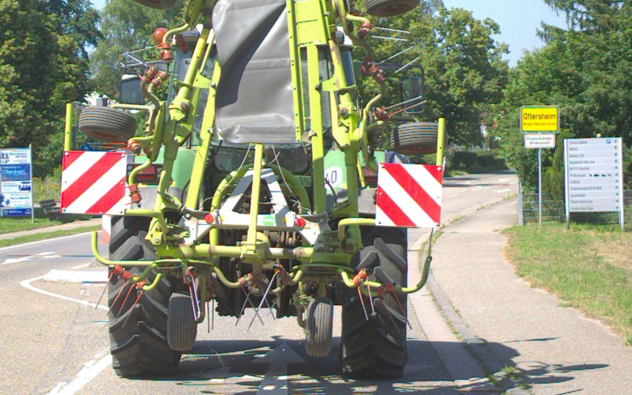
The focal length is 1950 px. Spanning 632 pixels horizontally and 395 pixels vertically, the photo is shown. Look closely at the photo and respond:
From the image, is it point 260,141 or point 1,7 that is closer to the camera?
point 260,141

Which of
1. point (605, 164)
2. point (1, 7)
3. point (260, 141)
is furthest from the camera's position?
point (1, 7)

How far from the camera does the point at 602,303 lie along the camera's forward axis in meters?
22.4

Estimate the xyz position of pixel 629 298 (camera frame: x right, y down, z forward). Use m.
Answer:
(3.85, 1.23, 24.02)

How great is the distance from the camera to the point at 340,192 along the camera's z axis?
13219 mm

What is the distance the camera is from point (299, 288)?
1276 cm

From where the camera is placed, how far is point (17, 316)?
21.9 m

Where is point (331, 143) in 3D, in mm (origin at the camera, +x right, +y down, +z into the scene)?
(104, -363, 13176)

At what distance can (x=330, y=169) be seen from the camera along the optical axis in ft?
43.2

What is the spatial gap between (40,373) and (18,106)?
55.3 metres

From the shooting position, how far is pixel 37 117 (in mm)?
70415

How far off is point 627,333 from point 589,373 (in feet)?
11.2

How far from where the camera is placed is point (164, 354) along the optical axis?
14529mm

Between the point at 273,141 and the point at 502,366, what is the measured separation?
474 cm

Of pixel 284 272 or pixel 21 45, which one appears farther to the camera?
pixel 21 45

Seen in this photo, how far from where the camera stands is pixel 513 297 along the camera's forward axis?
25.1 m

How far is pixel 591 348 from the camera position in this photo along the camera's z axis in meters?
17.5

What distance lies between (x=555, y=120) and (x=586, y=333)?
31014mm

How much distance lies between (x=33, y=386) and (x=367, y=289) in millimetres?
3141

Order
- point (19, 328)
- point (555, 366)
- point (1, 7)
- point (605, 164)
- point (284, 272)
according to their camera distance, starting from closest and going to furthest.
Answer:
1. point (284, 272)
2. point (555, 366)
3. point (19, 328)
4. point (605, 164)
5. point (1, 7)

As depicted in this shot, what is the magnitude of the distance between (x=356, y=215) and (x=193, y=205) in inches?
45.4

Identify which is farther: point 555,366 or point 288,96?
point 555,366

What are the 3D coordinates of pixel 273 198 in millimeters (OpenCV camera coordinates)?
(-286, 4, 13068)
